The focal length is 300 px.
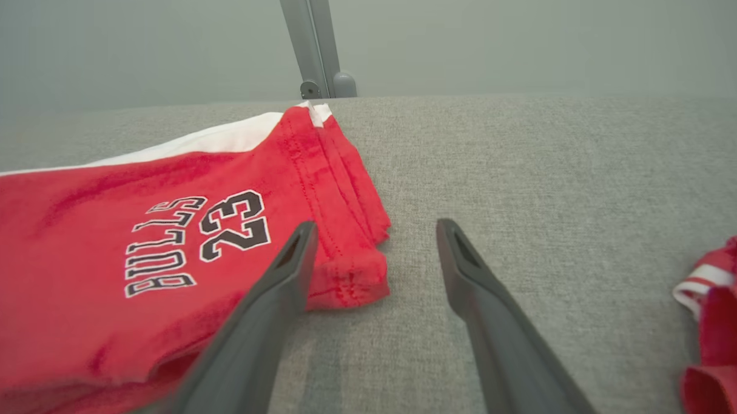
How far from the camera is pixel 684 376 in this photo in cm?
9.3

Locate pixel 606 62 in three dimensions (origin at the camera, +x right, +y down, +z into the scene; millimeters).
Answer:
(366, -223, 449)

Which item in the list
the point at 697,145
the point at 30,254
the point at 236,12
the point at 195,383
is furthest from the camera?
the point at 236,12

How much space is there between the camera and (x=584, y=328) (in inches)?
4.39

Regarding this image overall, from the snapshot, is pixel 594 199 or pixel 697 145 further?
pixel 697 145

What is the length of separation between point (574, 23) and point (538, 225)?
44.0 centimetres

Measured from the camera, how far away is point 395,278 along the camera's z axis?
129 millimetres

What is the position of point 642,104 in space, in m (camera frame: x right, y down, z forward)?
(0.199, -0.075, 0.212)

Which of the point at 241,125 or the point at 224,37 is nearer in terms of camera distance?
the point at 241,125

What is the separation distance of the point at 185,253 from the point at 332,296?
0.07m

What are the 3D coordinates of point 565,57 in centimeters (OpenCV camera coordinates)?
(30.4, -23.0, 45.5)

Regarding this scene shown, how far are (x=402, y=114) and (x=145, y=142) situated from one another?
0.642 ft

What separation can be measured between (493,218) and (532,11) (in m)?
0.42

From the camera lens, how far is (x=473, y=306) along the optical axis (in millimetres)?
77

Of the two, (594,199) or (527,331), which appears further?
(594,199)

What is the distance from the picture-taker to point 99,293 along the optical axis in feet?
0.39

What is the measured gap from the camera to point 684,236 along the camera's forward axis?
134 mm

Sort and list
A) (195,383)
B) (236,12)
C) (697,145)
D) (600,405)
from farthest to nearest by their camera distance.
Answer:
(236,12) → (697,145) → (600,405) → (195,383)

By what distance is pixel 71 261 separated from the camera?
0.416 ft

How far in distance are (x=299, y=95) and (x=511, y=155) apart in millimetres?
470

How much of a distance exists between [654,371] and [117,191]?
0.25m

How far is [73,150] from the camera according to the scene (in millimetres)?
225

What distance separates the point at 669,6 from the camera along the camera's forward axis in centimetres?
37.8
